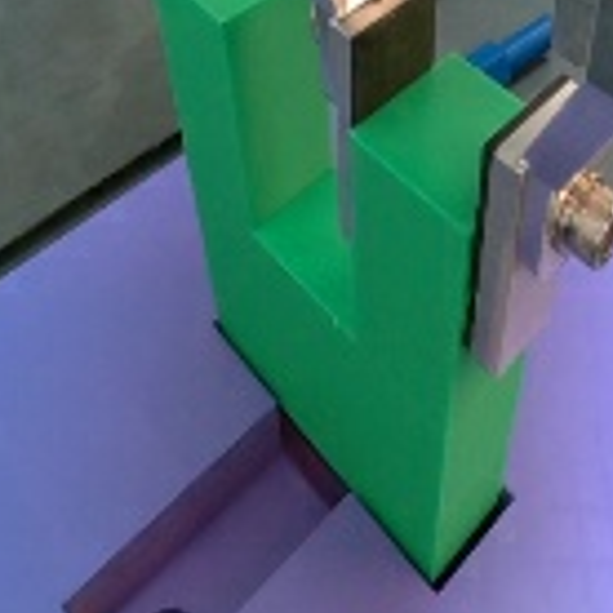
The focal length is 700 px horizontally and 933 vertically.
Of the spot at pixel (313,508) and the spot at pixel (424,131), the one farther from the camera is the spot at pixel (313,508).
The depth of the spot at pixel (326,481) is 8.7 inches.
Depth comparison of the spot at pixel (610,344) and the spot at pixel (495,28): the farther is the spot at pixel (495,28).
